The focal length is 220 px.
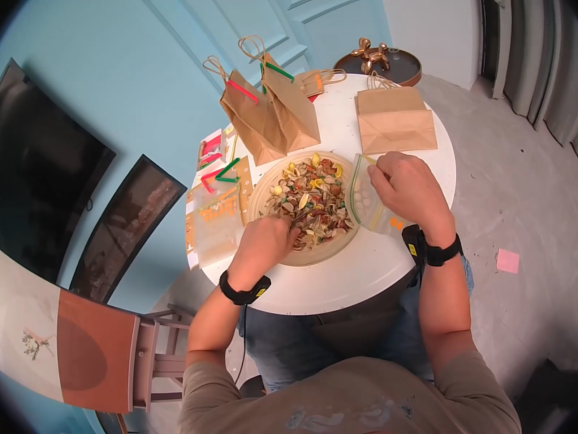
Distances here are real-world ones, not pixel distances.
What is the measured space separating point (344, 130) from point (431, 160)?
277 mm

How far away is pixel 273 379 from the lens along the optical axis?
47.7cm

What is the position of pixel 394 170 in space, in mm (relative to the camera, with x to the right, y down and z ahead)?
(143, -62, 274)

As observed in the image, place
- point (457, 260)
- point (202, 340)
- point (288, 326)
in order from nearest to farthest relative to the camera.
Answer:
point (457, 260), point (202, 340), point (288, 326)

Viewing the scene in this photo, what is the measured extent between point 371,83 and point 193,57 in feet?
2.55

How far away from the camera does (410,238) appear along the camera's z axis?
0.32m

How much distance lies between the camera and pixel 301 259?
1.539 ft

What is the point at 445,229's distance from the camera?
25.3 centimetres

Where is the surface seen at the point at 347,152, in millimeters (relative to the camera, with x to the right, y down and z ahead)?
(160, -177, 575)

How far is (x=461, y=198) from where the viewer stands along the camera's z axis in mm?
884

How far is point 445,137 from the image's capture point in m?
0.46

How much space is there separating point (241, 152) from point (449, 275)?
739 millimetres

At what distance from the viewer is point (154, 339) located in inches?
29.74

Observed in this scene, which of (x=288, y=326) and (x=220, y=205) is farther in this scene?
(x=220, y=205)

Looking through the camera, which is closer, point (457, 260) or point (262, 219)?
point (457, 260)

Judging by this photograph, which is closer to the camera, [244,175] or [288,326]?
[288,326]

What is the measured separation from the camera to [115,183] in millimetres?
866

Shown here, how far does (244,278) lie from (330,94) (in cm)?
69.1

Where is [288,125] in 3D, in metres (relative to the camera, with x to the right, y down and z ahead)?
(-0.002, -0.255, 0.586)

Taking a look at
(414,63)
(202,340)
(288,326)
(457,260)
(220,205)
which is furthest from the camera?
(414,63)

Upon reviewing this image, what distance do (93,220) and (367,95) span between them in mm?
1431

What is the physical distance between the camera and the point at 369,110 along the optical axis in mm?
566

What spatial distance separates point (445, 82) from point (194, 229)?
6.495 feet
